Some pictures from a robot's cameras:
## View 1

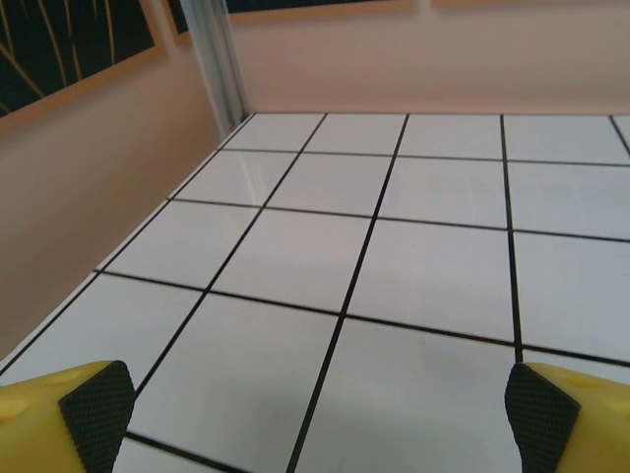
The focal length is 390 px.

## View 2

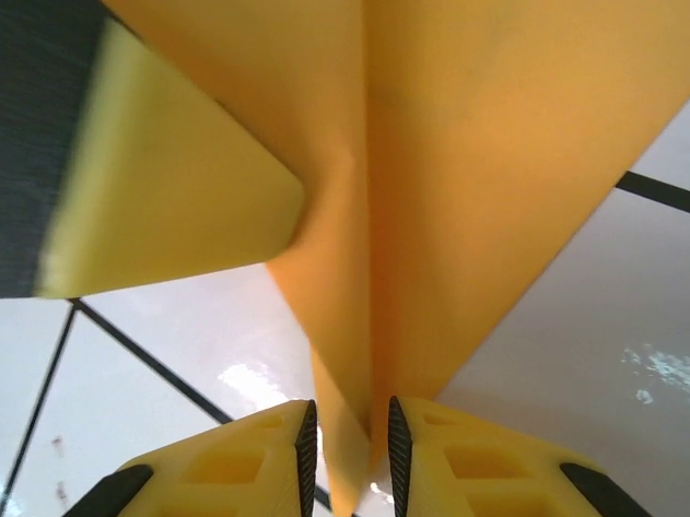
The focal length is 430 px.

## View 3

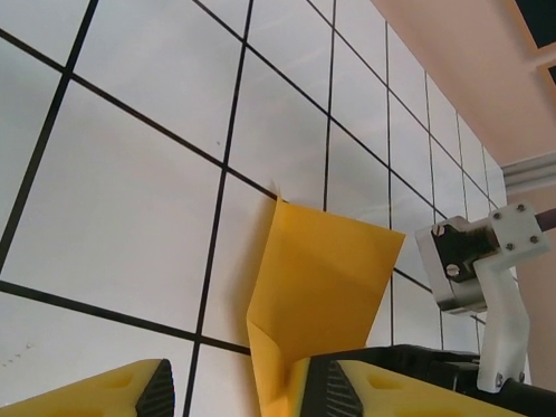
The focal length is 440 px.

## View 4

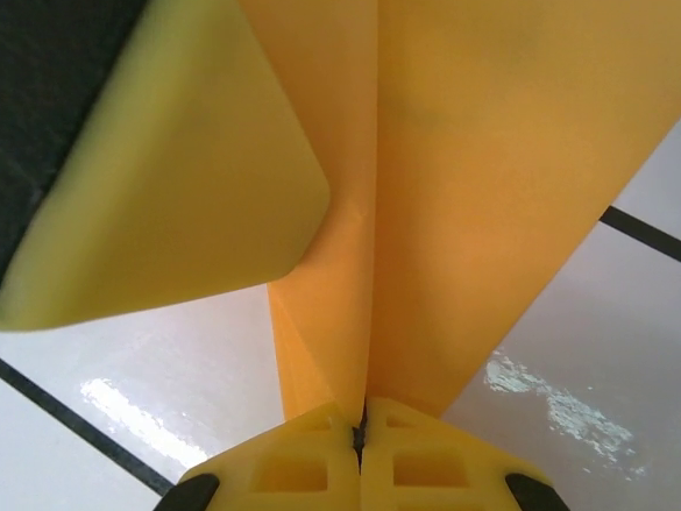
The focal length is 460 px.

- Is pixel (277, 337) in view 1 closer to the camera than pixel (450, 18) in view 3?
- yes
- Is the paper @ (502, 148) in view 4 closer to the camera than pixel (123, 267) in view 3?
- yes
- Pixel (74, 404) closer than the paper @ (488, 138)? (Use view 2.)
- no
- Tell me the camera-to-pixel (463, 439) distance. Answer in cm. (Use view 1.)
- 17.9 centimeters
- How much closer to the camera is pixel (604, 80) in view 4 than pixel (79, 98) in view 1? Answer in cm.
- 24.1 centimeters
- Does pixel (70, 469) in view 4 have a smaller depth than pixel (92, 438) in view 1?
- no
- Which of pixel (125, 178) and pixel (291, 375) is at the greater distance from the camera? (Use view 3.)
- pixel (291, 375)
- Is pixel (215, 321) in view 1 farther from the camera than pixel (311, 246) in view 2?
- yes
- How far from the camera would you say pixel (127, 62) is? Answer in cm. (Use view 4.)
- 3.6 centimeters
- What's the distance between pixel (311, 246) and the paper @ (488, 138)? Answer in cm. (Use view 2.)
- 4.9 centimeters
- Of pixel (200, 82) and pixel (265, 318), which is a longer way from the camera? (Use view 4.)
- pixel (265, 318)
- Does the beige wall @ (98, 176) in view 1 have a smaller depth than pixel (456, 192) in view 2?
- no
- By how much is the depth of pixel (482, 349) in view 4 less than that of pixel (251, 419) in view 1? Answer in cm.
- 10.5 centimeters
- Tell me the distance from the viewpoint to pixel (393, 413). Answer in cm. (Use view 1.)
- 19.3 centimeters
